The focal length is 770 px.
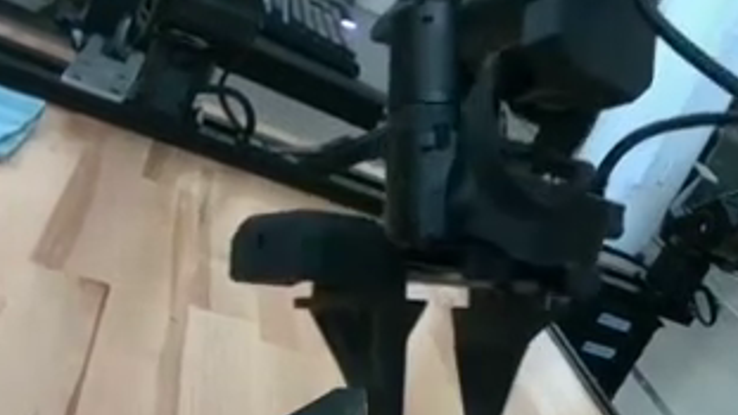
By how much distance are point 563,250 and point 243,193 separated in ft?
1.435

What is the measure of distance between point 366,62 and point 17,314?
76.1 cm

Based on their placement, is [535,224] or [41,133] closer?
[535,224]

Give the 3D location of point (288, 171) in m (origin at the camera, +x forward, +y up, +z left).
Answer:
(0.784, 0.033, 0.075)

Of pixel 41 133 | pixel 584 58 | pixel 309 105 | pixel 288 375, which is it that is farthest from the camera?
pixel 309 105

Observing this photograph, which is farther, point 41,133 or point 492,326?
point 41,133

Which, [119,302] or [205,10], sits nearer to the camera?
[119,302]

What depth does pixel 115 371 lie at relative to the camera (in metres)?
0.415

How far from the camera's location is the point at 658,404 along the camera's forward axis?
2639 millimetres

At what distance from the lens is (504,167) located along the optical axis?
1.011 ft

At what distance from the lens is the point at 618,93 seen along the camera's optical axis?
299mm

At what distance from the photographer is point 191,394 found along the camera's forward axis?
1.367 feet

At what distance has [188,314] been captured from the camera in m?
0.494

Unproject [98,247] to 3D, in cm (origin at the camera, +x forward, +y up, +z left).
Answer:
(52.7, -2.7, 16.9)

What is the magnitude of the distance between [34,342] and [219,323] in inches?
4.35

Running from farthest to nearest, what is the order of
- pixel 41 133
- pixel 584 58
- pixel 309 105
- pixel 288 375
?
pixel 309 105 → pixel 41 133 → pixel 288 375 → pixel 584 58

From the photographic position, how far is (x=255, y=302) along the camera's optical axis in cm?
53.8

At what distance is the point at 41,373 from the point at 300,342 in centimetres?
16.1

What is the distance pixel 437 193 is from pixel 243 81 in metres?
0.740

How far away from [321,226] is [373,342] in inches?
2.25

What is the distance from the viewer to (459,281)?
334mm

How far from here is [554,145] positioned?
1.054 ft

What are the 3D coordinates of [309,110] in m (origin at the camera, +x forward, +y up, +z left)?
(1.032, 0.122, 0.071)
